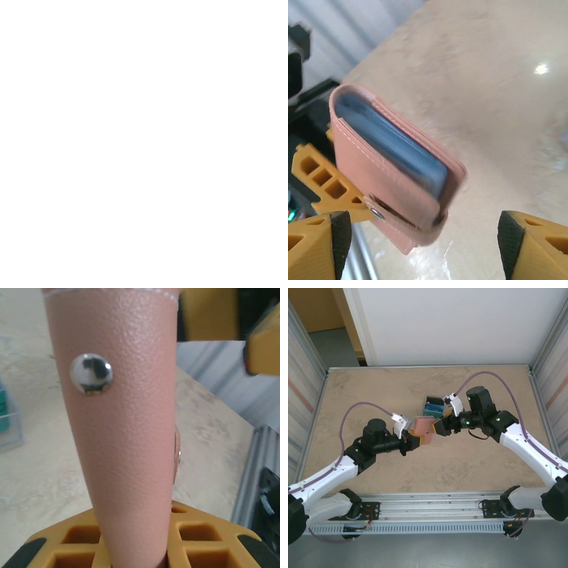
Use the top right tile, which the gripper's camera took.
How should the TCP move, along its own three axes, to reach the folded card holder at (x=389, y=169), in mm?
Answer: The move is 14 millimetres to the left, 19 millimetres up and 10 millimetres forward.
